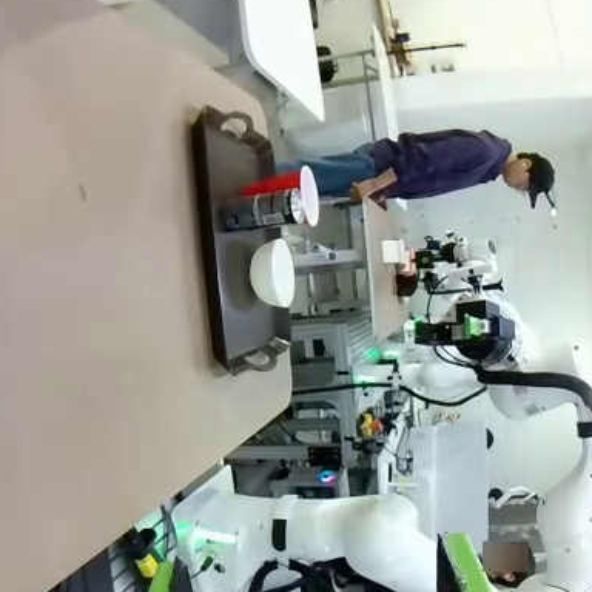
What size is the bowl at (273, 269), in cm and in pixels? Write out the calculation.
Physical size ~ 10.7 cm
Opposite edges: (272, 239), (272, 306)
Size in the image = 306 - 239 = 67 px
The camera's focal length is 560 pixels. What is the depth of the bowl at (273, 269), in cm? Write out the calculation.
Depth = focal length * physical size / size in the image = 560 * 10.7 / 67 = 89.4 cm
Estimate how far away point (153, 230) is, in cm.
65.2
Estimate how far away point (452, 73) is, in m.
3.560
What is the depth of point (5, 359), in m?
0.430
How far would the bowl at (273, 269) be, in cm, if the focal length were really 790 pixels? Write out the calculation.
Depth = focal length * physical size / size in the image = 790 * 10.7 / 67 = 126.2 cm
